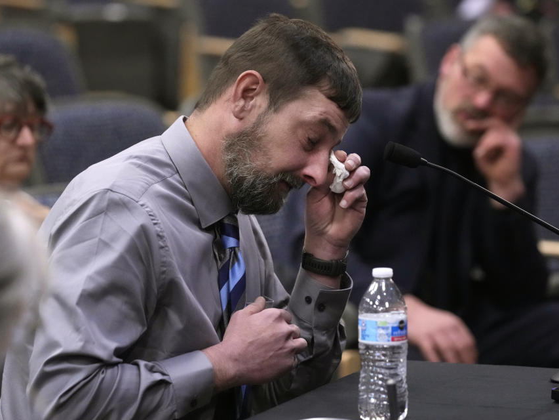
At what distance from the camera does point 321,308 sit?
3520 mm

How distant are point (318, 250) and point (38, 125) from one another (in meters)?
1.44

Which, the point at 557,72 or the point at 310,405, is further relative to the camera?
the point at 557,72

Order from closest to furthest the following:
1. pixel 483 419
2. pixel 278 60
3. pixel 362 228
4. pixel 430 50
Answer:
pixel 483 419, pixel 278 60, pixel 362 228, pixel 430 50

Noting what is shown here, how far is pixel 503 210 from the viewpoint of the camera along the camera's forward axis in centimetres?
536

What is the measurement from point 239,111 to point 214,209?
19 centimetres

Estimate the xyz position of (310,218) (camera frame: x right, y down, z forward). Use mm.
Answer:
(62, 16, 3608)

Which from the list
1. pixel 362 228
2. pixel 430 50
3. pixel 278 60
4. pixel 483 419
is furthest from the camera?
pixel 430 50

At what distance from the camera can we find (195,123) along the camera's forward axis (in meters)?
3.44

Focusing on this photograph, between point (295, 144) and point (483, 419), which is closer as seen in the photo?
point (483, 419)

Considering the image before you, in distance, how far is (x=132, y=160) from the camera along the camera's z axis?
3.22m

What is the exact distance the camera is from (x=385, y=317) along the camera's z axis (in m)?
2.82

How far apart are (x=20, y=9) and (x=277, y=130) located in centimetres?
773

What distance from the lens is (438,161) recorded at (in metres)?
5.42

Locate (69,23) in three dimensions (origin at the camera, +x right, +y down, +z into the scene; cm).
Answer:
(-116, -103, 1002)

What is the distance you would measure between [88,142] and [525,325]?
4.76 feet

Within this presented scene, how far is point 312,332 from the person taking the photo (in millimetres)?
3518

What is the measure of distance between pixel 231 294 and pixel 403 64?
6452 millimetres

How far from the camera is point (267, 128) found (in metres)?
3.30

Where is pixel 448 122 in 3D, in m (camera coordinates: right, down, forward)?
(0.50, -0.26, 5.35)

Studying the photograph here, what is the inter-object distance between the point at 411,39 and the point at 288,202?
3.71 m

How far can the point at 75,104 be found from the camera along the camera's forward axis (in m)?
5.87

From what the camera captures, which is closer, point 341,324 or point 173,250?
point 173,250
